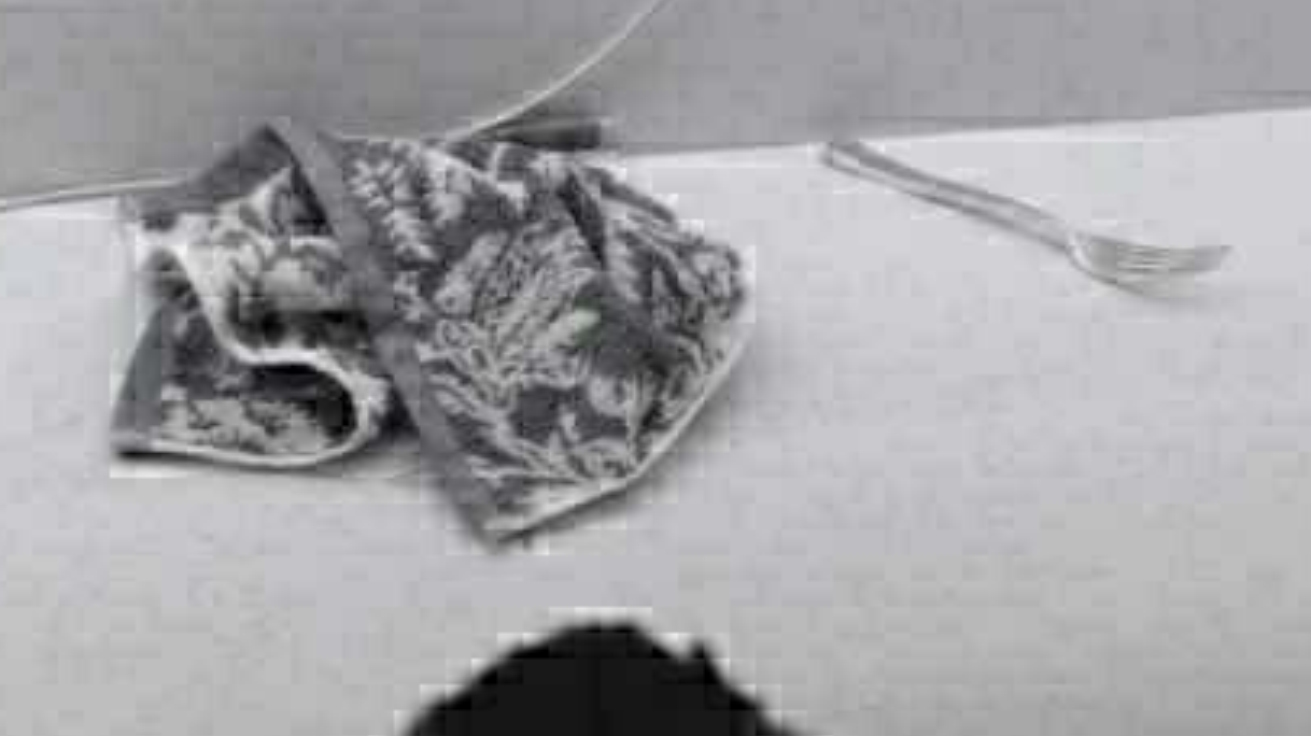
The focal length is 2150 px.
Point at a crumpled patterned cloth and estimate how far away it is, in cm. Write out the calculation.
Position in the image: (434, 311)
Endpoints: (132, 250), (714, 387)
Apparent span = √((714 − 132)² + (387 − 250)²) = 598 px
Actual span ≈ 21.1 cm
Depth = focal length × actual span ÷ apparent span = 2150 × 21.1 ÷ 598 = 75.9 cm
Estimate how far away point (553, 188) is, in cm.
76.4
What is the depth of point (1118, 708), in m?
0.69
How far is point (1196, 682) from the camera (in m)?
0.70
